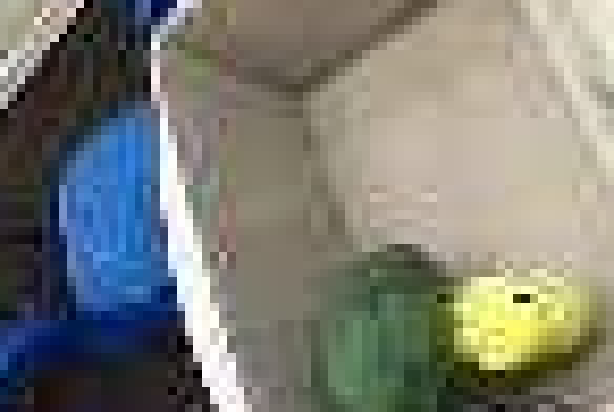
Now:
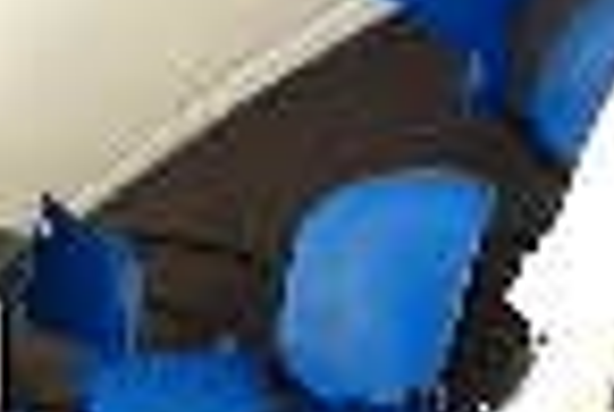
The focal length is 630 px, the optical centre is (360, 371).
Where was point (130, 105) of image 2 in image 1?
out of view
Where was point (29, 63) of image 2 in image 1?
out of view
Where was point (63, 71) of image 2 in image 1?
out of view
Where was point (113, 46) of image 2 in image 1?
out of view
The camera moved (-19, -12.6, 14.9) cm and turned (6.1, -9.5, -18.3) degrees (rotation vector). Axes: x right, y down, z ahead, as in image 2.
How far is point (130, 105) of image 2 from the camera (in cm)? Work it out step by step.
Same point in image 1: out of view, so can't triangulate
Estimated depth ≈ 274.7 cm
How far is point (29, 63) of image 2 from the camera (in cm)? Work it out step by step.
Same point in image 1: out of view, so can't triangulate
Estimated depth ≈ 243.0 cm
